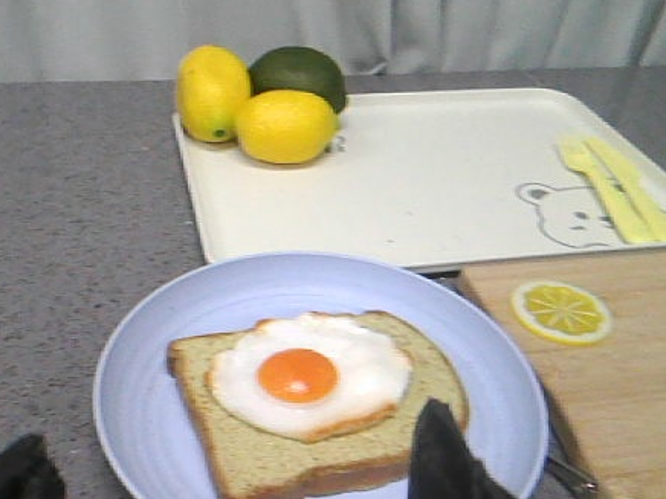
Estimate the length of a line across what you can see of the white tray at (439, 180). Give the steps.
Physical size ≈ 38.0 cm
Edge pixels: (190, 193), (662, 169)
Size in pixels = √((662 - 190)² + (193 - 169)²) = 473 px
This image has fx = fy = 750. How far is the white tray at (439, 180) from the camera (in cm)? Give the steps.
Distance from the camera = focal length × physical size / size in pixels = 750 × 38.0 / 473 = 60.3 cm
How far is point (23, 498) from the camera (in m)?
0.097
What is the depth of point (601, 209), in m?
0.575
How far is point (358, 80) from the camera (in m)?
0.764
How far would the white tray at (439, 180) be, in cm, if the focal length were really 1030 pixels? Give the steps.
Distance from the camera = focal length × physical size / size in pixels = 1030 × 38.0 / 473 = 82.7 cm
